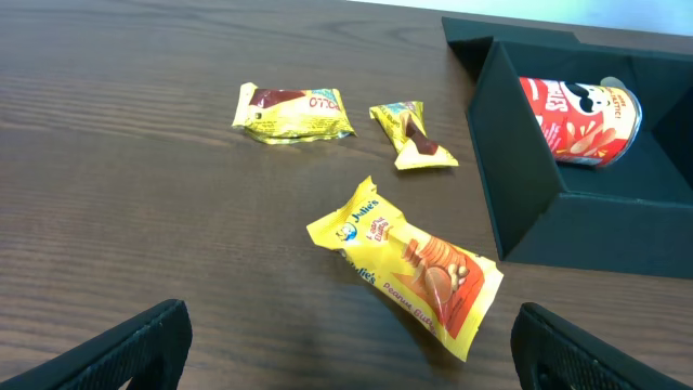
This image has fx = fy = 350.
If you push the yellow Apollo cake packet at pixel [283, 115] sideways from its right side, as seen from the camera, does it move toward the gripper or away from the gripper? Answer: away from the gripper
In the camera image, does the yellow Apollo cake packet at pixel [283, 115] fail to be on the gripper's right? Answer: yes
